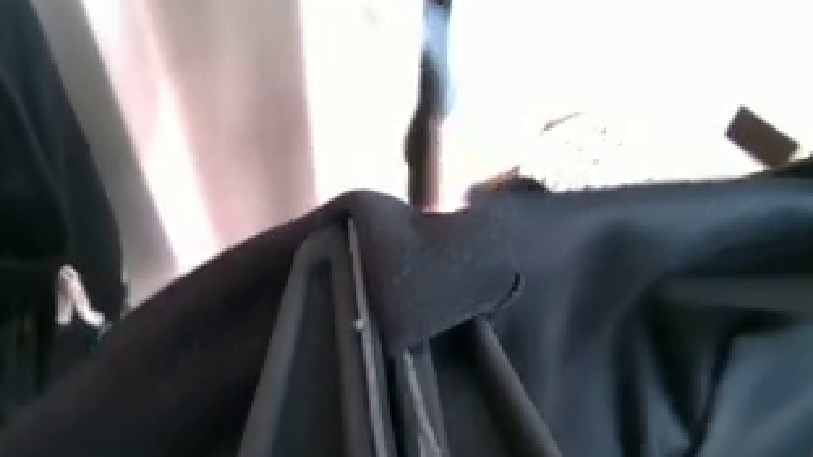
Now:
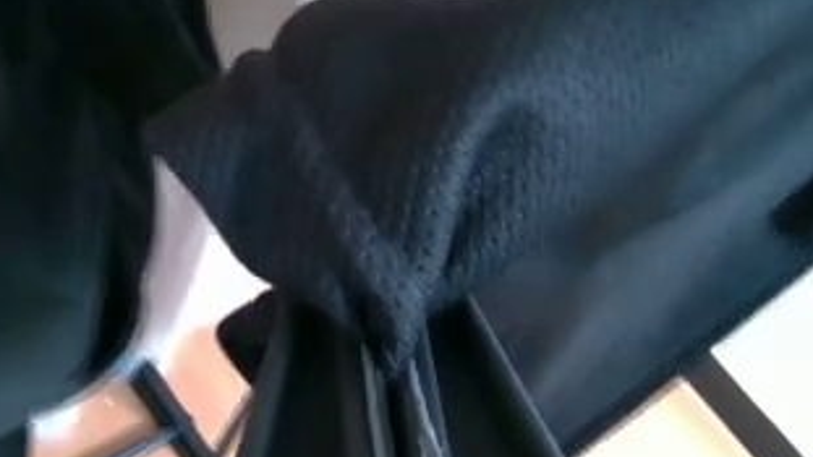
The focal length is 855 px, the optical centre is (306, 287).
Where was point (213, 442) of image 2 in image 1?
out of view
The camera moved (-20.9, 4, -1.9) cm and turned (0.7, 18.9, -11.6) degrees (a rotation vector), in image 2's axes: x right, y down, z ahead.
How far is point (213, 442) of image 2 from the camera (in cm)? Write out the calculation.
Same point in image 1: out of view, so can't triangulate
Estimated depth: about 131.2 cm
